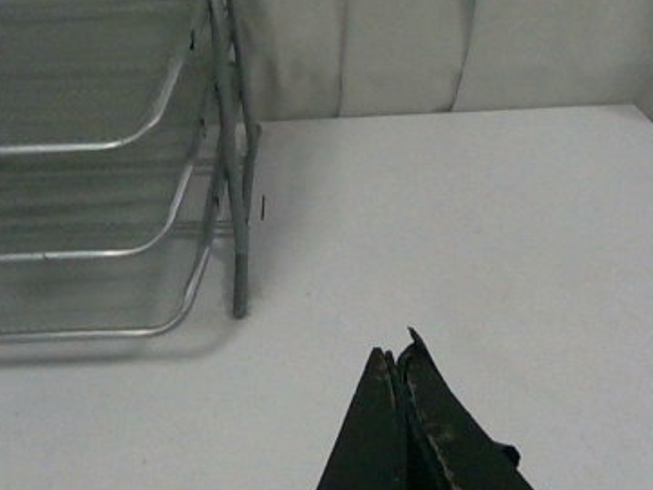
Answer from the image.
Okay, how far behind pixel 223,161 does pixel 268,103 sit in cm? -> 24.0 cm
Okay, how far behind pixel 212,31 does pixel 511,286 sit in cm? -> 9.1 cm
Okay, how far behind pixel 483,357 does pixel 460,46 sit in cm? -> 21.9 cm
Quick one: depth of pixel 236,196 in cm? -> 47.2 cm
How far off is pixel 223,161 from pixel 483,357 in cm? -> 20.5 cm
